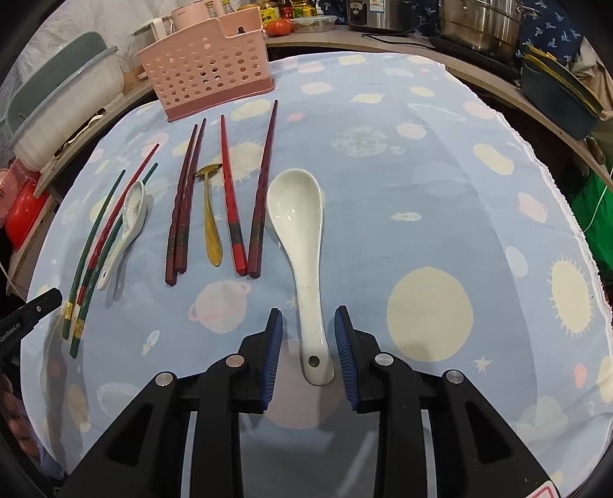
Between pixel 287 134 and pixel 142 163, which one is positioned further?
pixel 142 163

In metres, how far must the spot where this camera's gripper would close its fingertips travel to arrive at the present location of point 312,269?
0.03

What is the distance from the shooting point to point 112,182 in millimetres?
241

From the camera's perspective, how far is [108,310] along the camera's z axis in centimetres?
14.6

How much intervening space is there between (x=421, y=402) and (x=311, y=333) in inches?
2.69

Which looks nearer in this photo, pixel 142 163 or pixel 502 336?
pixel 502 336

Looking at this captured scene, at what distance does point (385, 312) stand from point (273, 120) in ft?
0.75

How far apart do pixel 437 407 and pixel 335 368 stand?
0.192 feet

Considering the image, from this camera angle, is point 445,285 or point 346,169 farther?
point 346,169

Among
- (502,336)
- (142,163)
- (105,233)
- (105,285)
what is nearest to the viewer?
(502,336)

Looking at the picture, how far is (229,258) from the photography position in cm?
15.6

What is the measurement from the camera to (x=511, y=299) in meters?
0.11

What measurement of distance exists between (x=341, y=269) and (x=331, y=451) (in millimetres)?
102

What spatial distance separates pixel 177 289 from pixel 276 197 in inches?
3.78

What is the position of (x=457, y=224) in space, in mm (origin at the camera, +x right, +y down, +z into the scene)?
(102, -23, 138)

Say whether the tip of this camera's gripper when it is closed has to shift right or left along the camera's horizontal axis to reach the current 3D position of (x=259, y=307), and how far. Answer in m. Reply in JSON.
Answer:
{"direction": "left", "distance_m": 0.029}

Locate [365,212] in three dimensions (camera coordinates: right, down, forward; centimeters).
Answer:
(3.9, -3.1, 15.6)

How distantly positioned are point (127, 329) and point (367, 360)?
6.68 inches

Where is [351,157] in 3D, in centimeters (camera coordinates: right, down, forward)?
(3.7, -8.5, 18.7)

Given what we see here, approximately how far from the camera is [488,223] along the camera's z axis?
5.27 inches

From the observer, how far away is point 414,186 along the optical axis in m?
0.16

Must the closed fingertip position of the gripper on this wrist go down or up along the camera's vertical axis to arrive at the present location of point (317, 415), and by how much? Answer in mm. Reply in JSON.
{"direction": "down", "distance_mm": 41}

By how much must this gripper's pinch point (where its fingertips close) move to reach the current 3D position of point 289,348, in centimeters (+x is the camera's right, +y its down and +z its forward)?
(-1.1, 1.1, -1.0)

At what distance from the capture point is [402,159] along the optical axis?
176mm

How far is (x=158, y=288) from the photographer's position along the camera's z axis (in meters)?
0.15

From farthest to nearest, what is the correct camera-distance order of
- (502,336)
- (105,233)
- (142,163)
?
1. (142,163)
2. (105,233)
3. (502,336)

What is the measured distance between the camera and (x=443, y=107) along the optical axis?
216 millimetres
